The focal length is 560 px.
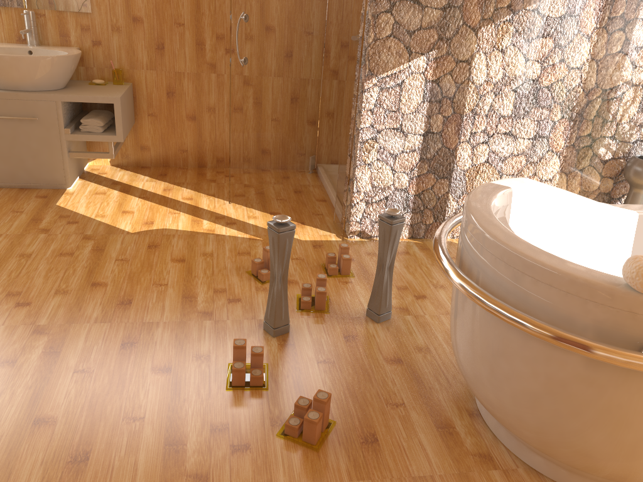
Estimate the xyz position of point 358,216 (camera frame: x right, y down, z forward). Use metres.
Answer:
(0.20, -0.13, 2.97)

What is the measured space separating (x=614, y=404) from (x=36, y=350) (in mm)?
1819

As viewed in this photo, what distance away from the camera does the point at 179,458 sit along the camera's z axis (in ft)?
5.17

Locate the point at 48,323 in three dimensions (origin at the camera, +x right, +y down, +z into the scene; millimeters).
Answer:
(-1038, 314, 2119)

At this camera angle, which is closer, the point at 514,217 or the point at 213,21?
the point at 514,217

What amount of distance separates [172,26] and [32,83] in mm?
931

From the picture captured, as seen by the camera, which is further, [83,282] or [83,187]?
[83,187]

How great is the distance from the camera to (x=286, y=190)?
145 inches

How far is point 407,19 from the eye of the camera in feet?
8.46

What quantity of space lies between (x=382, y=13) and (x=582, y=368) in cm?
185

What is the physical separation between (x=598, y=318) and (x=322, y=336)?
1127mm

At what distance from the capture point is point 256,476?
5.05 feet

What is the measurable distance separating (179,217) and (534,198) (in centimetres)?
197

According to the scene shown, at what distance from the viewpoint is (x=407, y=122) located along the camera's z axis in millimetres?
2787

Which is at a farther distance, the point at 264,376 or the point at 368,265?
the point at 368,265

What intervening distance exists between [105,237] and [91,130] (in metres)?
0.87

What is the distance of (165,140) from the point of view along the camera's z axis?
387 centimetres

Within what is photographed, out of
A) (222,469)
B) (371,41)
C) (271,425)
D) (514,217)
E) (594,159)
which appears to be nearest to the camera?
(222,469)

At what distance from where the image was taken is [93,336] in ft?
6.79

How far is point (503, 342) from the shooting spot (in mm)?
1458

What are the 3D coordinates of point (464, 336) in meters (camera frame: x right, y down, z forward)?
(0.42, 0.28, 1.63)

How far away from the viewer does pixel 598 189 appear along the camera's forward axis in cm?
313

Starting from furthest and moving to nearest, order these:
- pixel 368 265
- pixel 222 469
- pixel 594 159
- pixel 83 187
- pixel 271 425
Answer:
pixel 83 187 → pixel 594 159 → pixel 368 265 → pixel 271 425 → pixel 222 469
